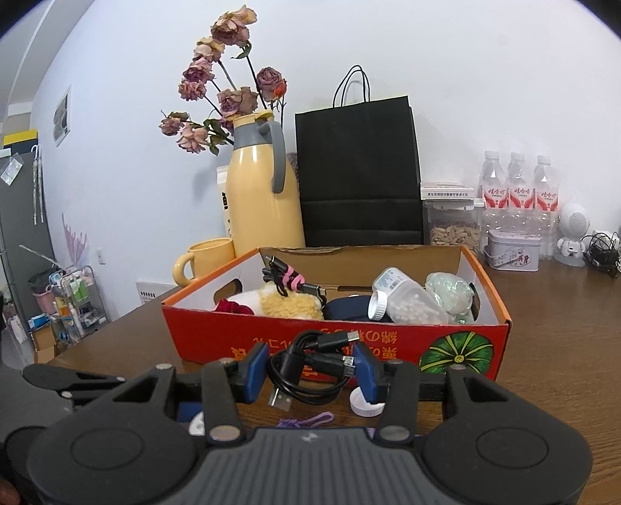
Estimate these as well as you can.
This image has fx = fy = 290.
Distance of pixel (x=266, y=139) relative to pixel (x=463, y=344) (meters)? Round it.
Around 0.46m
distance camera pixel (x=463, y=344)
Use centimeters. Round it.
Around 19cm
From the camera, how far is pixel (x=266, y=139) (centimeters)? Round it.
Around 48cm
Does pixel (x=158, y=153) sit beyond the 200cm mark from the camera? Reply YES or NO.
NO
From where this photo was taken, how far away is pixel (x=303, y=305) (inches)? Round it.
Around 12in
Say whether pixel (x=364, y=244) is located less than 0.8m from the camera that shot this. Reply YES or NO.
YES
